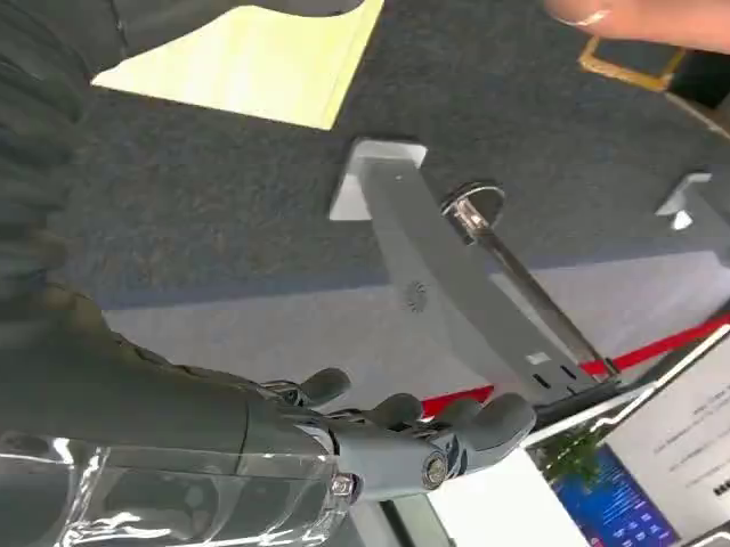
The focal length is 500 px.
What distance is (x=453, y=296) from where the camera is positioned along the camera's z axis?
1279 mm

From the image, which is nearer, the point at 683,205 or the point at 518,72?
the point at 518,72

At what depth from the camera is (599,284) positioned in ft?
11.249

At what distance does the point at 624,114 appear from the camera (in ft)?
6.734

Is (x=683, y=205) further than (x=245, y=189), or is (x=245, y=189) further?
(x=683, y=205)

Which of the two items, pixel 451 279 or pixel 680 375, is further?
pixel 680 375

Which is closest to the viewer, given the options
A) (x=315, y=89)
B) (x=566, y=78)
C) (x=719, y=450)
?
(x=315, y=89)

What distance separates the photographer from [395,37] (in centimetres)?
135.7

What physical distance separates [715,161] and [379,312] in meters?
2.249

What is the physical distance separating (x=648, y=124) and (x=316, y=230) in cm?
163.7

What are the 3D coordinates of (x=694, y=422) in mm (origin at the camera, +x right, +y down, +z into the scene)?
(4469, 2025, 6306)

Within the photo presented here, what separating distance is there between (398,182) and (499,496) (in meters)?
2.452

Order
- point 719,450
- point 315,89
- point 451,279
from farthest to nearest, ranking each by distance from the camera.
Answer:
point 719,450 > point 451,279 > point 315,89

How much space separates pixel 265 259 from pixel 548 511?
2.636 m

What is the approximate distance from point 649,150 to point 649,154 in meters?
0.031

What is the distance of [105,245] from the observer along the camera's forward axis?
144.3 centimetres

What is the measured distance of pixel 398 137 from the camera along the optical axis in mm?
1617

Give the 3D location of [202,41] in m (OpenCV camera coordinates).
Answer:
(-0.140, -0.202, 0.440)

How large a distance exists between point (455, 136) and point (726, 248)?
2012 mm

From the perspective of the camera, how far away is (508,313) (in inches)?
50.23

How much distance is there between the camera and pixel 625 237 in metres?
3.023

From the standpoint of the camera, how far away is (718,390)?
6.056 metres

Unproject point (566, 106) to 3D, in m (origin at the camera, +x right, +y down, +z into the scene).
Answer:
(0.782, -0.649, 1.856)
